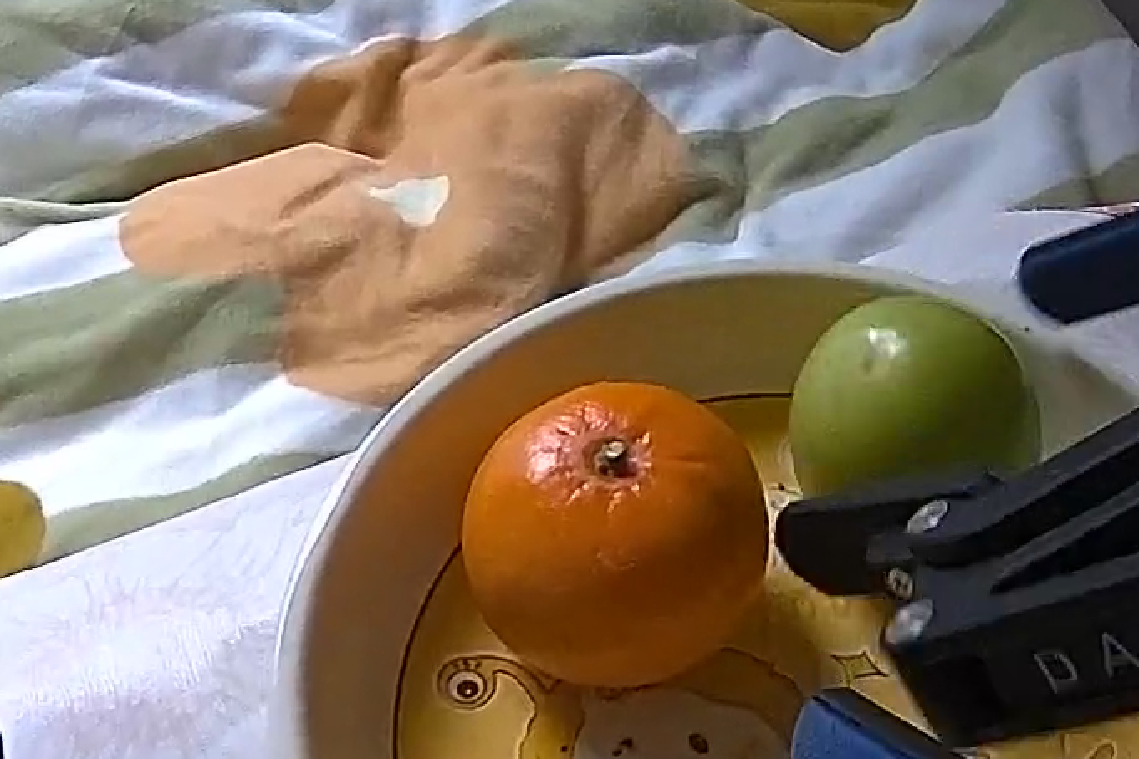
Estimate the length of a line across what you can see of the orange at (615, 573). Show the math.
Physical span ≈ 5.8 cm
Opposite edges: (615, 382), (615, 686)
Apparent span = 686 - 382 = 304 px
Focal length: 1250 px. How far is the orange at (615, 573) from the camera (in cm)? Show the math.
Depth = focal length · physical span / apparent span = 1250 · 5.8 / 304 = 23.8 cm
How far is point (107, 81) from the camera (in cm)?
68.2
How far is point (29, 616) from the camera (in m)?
0.288
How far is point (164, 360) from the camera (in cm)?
56.3
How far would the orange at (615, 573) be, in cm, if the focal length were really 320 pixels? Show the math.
Depth = focal length · physical span / apparent span = 320 · 5.8 / 304 = 6.1 cm
